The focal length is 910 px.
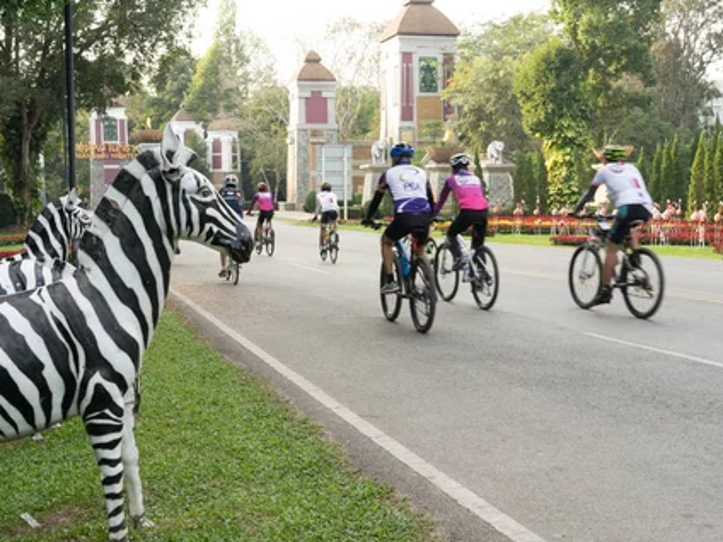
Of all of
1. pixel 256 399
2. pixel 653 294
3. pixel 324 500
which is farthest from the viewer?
pixel 653 294

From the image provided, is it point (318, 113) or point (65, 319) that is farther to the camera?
point (318, 113)

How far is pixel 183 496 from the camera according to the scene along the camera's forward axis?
5217mm

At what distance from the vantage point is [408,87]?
215ft

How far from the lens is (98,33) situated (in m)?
33.0

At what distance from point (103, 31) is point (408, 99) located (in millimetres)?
35180

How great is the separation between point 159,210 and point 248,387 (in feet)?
12.1

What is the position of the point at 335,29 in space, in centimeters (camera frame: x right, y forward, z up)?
(-224, 7652, 2036)

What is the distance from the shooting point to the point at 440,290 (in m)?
14.2

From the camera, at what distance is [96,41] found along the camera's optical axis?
33.8 m

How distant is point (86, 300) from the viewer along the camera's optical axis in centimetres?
437

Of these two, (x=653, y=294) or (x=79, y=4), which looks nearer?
(x=653, y=294)

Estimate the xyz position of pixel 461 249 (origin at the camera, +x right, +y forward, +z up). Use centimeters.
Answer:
(145, 1332, 31)

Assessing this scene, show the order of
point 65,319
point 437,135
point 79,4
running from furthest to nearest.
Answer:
point 437,135 → point 79,4 → point 65,319

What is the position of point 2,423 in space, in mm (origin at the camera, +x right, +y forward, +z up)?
(-1682, 4166, -716)

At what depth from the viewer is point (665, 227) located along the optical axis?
29939mm

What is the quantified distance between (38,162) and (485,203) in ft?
110

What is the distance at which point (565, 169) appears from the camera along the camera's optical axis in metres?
48.9

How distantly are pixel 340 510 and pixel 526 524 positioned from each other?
0.99m

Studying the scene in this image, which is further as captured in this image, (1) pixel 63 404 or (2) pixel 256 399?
(2) pixel 256 399

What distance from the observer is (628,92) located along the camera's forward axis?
56.8 m

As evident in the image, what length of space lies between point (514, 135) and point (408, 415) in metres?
53.0

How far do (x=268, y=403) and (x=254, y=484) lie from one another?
2084mm
